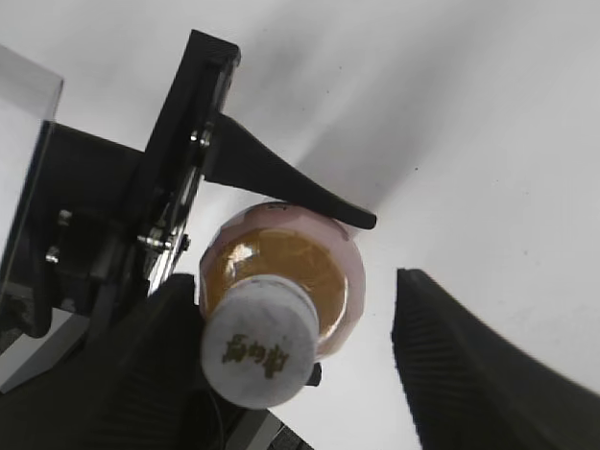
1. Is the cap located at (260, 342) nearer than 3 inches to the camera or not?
No.
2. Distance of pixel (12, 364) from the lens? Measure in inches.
25.8 inches.
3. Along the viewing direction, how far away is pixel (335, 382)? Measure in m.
0.355 meters.
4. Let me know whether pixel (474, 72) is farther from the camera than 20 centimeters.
Yes.
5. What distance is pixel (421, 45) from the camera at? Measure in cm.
30.5 centimeters.
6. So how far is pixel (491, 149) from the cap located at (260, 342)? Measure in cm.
24.7 centimeters.
